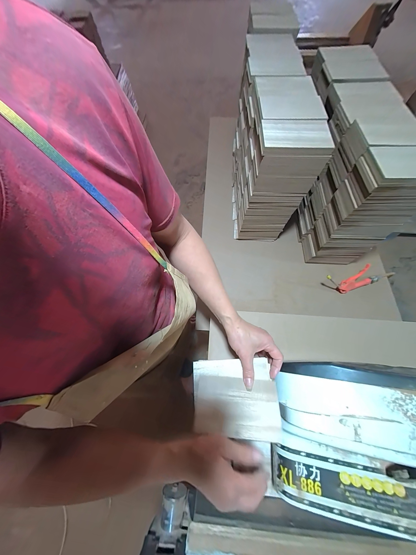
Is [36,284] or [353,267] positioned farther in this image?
[353,267]

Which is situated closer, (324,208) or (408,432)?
(408,432)

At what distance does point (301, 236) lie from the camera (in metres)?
0.76

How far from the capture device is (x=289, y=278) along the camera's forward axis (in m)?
0.72

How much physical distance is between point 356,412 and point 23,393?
0.47 m

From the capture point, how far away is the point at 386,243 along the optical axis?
1.63 m

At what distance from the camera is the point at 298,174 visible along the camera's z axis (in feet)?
1.59

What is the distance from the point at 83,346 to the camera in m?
0.19

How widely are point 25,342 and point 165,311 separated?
0.20 metres

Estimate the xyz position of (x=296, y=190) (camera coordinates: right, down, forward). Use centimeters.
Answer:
(25.9, -25.4, 53.6)

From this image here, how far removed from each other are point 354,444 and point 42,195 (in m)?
0.52

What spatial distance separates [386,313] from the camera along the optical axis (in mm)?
631

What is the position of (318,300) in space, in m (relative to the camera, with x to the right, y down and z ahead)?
(0.415, 0.085, 0.687)

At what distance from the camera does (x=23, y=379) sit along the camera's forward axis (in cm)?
15.5

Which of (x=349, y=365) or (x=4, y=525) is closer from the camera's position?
(x=349, y=365)

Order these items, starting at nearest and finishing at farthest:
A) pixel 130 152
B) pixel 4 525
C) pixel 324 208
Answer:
1. pixel 130 152
2. pixel 324 208
3. pixel 4 525

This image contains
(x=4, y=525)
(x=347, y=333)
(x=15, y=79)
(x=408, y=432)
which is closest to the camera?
(x=15, y=79)

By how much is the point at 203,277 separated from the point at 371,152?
18.34 inches

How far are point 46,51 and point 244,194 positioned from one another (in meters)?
0.61

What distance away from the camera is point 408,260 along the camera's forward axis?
1658mm

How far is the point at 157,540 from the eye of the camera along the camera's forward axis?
375 mm

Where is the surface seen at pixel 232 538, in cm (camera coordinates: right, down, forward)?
(4.3, 45.3, 31.8)

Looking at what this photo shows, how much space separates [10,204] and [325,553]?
632mm
